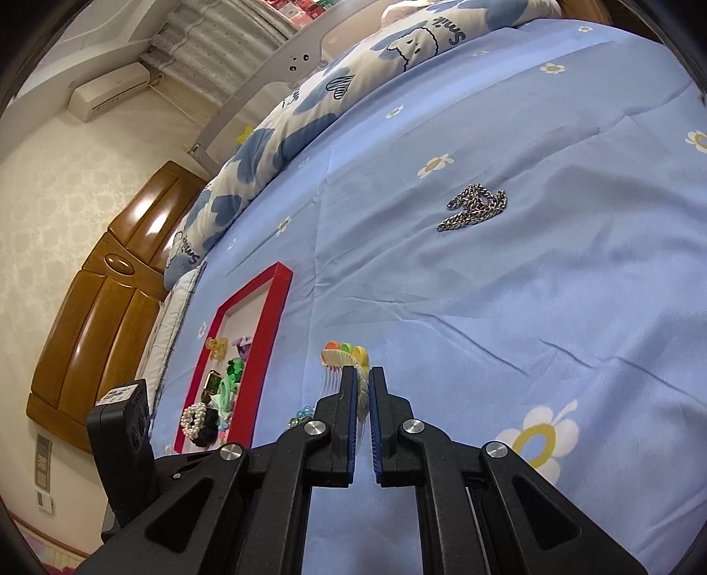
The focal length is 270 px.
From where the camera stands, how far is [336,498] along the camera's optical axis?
15.2cm

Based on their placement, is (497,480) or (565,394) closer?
(497,480)

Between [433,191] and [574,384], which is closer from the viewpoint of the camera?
[574,384]

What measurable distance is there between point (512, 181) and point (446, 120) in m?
0.206

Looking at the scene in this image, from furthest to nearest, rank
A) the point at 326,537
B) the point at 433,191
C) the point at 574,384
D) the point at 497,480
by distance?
the point at 433,191 > the point at 326,537 > the point at 574,384 > the point at 497,480

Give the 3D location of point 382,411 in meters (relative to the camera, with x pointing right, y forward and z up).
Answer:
(0.008, 0.089, -0.037)

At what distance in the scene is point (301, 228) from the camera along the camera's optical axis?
1.457ft

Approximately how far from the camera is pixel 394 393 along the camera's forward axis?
17.6 cm

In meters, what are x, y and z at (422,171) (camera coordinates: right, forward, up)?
(0.075, 0.293, 0.158)

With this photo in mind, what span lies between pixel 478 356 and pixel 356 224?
231 millimetres

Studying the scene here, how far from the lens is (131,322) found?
36.66 inches

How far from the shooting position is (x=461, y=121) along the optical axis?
296mm

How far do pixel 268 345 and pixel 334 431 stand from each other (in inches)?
9.90

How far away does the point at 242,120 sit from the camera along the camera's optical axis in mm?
1294

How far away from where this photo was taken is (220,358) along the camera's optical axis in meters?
0.410

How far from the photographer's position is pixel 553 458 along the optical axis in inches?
3.32

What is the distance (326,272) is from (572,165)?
0.930 feet
